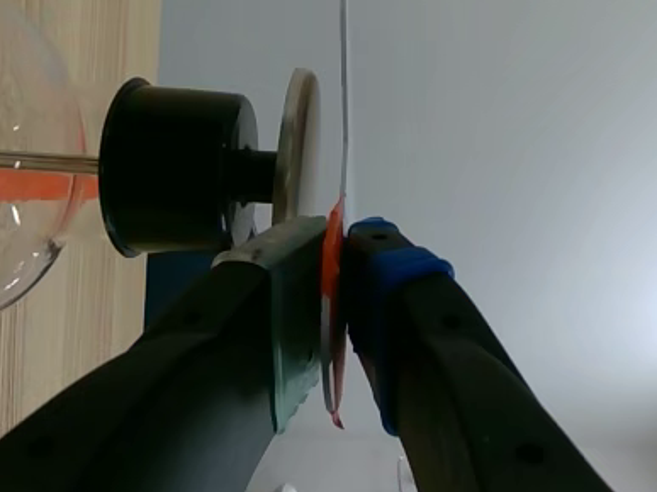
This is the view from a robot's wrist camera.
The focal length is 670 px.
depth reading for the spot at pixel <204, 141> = 136 mm
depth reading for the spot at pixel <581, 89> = 1172 mm
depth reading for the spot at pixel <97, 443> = 68 mm
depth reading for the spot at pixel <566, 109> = 1214 mm
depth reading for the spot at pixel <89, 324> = 436 mm
